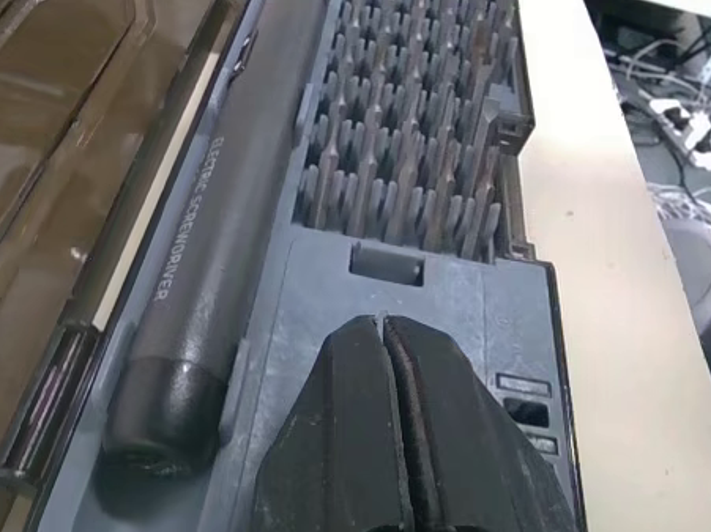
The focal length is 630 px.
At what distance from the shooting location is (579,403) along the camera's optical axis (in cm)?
11.7

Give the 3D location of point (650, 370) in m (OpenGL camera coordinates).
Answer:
(0.060, -0.022, -0.128)

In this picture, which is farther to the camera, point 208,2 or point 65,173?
point 208,2

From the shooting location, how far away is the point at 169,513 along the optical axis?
8.5 cm

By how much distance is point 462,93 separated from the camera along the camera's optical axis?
15.9 centimetres

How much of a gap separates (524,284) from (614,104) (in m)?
0.091

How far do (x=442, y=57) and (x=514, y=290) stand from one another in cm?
6.8

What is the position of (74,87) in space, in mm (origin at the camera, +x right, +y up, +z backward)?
(-68, 44, -148)

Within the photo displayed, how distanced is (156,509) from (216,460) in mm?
12

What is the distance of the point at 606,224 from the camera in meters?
0.155

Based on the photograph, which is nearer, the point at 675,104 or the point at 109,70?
the point at 109,70

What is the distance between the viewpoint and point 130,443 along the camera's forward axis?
8.4cm

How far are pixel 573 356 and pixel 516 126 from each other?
5.7 centimetres

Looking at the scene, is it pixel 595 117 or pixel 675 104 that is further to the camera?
pixel 675 104

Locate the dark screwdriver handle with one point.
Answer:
(223, 225)

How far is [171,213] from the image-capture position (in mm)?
120

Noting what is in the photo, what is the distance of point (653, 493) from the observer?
0.113 m

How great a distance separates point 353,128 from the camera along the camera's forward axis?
169mm
